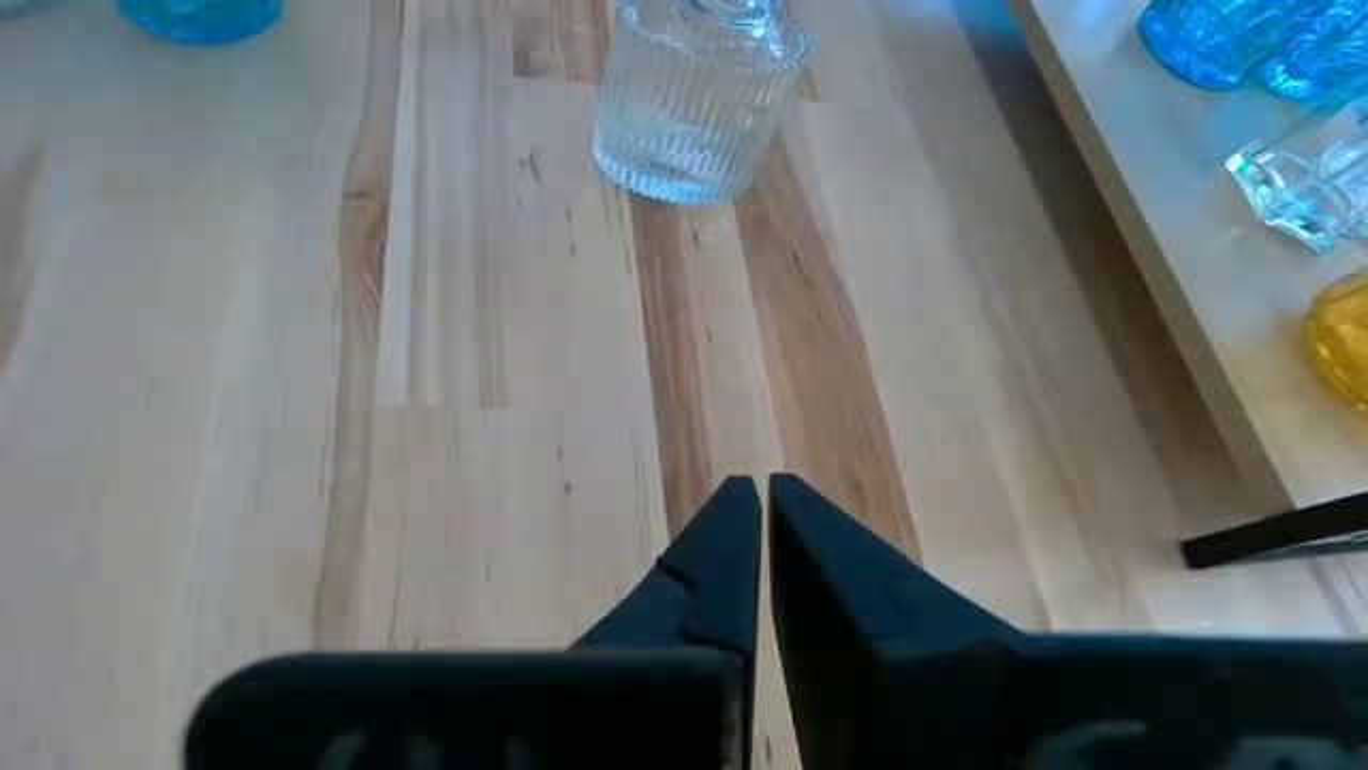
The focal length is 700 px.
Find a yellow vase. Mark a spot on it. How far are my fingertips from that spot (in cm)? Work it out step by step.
Where the fingertips would meet: at (764, 503), depth ≈ 10.9 cm
Yellow vase: at (1337, 319), depth ≈ 26.5 cm
Forward = object depth - fingertip depth = 26.5 - 10.9 = 15.6 cm
Right of the fingertips ≈ 23.7 cm
Down from the fingertips ≈ -4.4 cm
Distance = √(forward² + right² + down²) = √(15.6² + 23.7² + (-4.4)²) = 28.7 cm
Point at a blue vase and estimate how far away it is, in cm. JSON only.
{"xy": [1208, 39], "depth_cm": 33.7}
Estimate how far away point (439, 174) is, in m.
0.257
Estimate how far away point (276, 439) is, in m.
0.199
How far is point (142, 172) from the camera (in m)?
0.226
